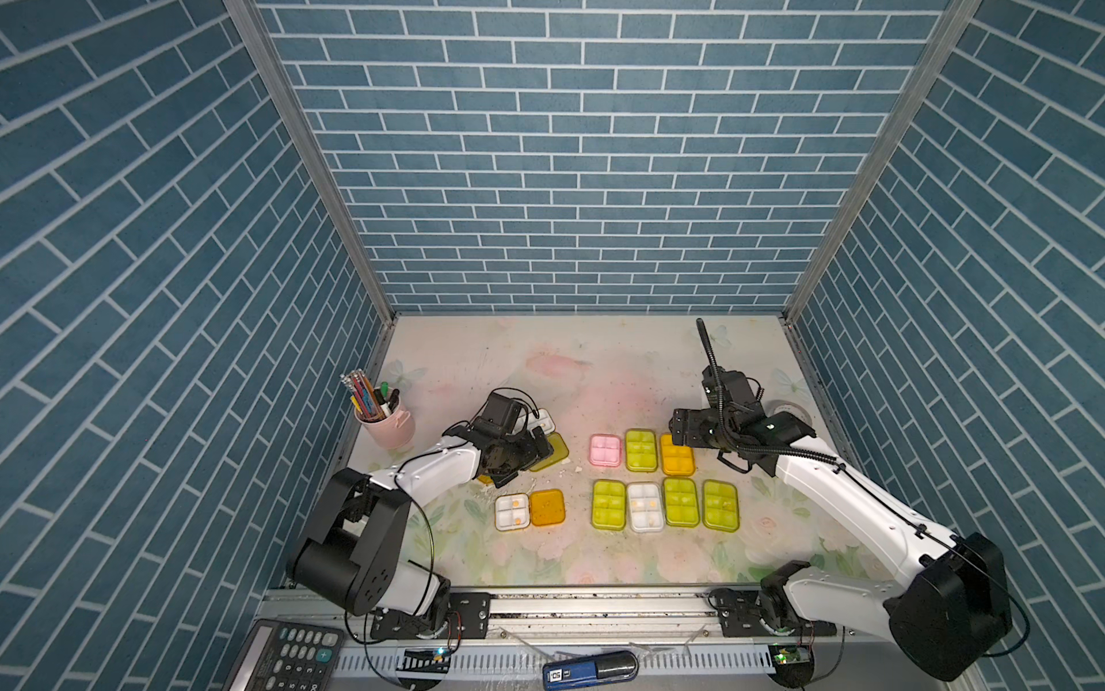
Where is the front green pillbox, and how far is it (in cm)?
(609, 496), 88.2 cm
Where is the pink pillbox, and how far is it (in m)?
(604, 451), 0.949 m
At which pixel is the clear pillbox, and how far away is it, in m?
(644, 500), 0.880 m
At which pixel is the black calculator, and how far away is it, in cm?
(271, 645), 70.2 cm
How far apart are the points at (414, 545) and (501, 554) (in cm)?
17.3
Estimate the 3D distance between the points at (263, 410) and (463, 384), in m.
0.422
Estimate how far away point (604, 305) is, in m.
1.258
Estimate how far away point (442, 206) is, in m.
1.008
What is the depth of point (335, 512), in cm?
45.4
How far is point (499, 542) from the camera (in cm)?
83.8
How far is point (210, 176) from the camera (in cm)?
65.7
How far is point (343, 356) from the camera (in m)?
1.038
